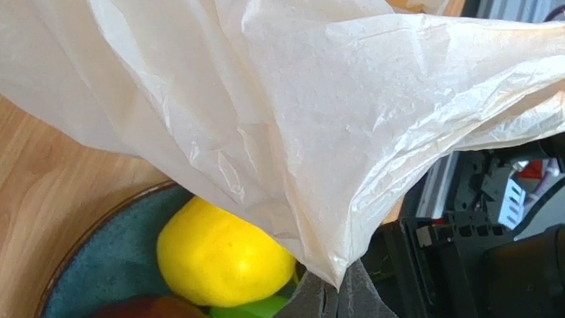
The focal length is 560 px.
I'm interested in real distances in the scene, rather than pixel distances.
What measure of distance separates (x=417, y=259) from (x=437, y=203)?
9.85 inches

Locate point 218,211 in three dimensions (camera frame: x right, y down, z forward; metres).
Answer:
(-0.032, 0.027, 0.286)

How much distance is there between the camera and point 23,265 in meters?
0.300

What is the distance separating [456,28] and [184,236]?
19.4 centimetres

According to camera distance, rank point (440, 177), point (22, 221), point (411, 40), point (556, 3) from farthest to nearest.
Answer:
1. point (556, 3)
2. point (440, 177)
3. point (22, 221)
4. point (411, 40)

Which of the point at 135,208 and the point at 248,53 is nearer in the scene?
the point at 248,53

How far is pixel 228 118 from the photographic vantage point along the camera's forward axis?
12.6cm

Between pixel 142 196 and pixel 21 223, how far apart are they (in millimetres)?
61

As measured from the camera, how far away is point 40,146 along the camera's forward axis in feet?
1.021

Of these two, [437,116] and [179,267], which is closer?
[437,116]

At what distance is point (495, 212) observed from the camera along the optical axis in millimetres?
528

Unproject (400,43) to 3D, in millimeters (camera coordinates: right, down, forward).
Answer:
(25, -24, 117)

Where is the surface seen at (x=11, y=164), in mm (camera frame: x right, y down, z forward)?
(-138, 3, 303)

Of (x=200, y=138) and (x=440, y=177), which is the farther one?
(x=440, y=177)

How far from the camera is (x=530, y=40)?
0.400ft

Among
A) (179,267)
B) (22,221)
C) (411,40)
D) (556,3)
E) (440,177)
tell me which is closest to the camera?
(411,40)

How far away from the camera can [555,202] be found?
599 mm

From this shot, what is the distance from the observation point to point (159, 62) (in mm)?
130

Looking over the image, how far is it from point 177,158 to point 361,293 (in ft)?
0.171

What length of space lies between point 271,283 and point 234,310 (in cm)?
2.4

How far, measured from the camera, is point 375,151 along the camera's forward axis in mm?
116

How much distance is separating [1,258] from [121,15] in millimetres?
212

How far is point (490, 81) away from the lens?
4.73 inches
